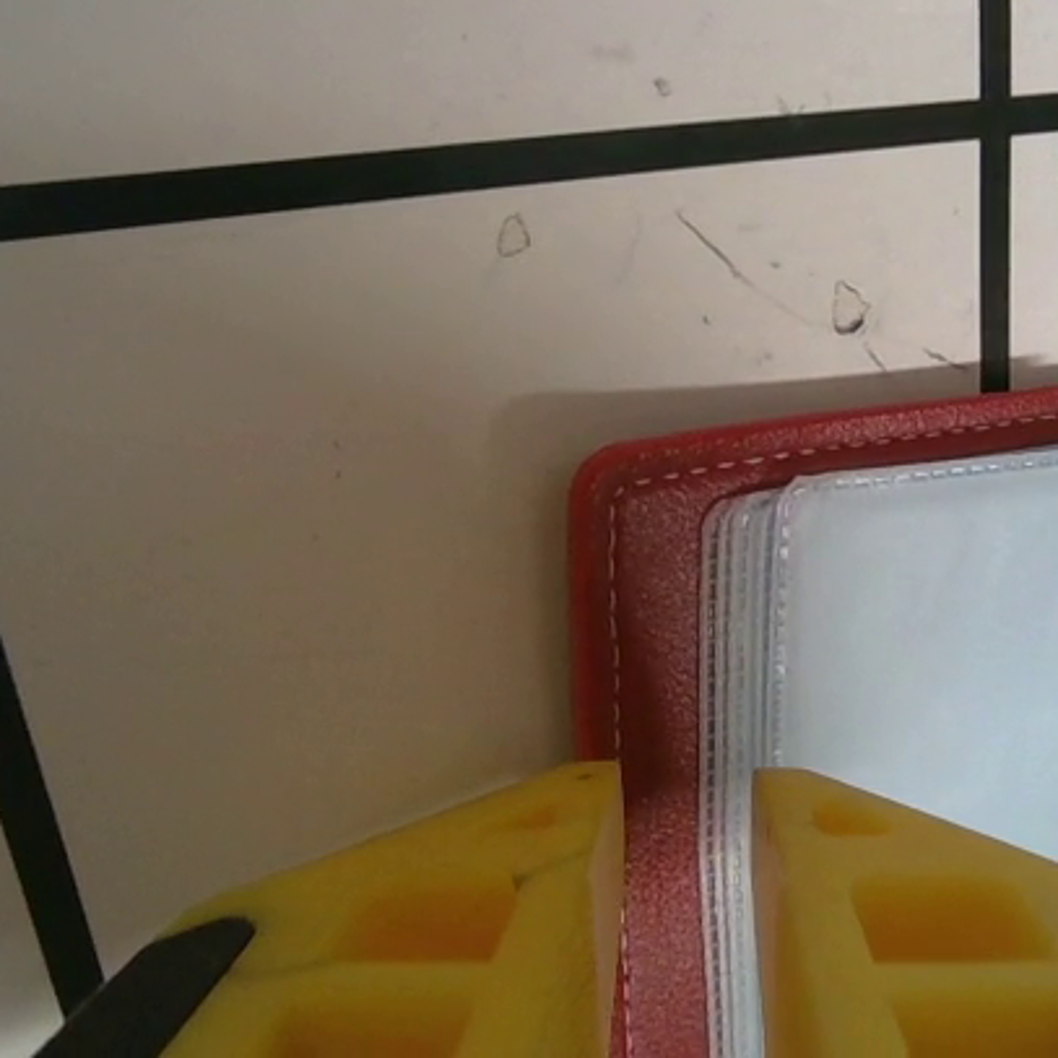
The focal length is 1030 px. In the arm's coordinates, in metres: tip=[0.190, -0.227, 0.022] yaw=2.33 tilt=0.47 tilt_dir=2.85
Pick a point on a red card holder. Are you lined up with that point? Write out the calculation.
Red card holder: at (640, 500)
Where the gripper would land: (647, 760)
Error right in the image ~ 0.000 m
Error up in the image ~ 0.028 m
Image right, in the arm's axes = (cos(yaw), sin(yaw)) = (cos(2.33), sin(2.33)) = (-0.688, 0.725)
Image up, in the arm's axes = (-sin(yaw), cos(yaw)) = (-0.725, -0.688)
Move = error right * image right + error up * image up = 0.000 * (-0.688, 0.725) + 0.028 * (-0.725, -0.688) = (-0.020, -0.019) m
New position = tip + move = (0.190, -0.227) + (-0.020, -0.019) = (0.170, -0.246) m
Length of the move = sqrt((-0.020)**2 + (-0.019)**2) = 0.028 m
Lined up (within 0.02 m)? 0.028 >= 0.02, so no
